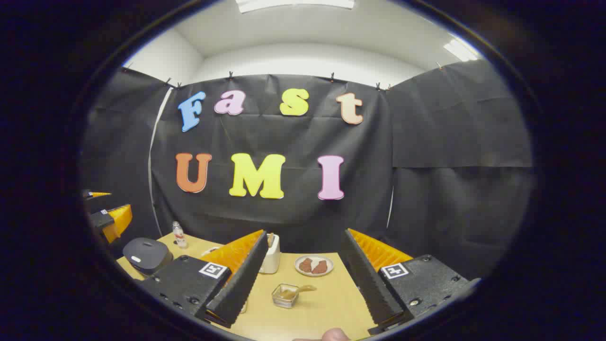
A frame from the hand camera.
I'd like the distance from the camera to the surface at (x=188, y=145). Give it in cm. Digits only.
80.9
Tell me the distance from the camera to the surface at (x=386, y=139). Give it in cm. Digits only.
98.1
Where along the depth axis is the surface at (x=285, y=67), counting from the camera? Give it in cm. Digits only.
101.1
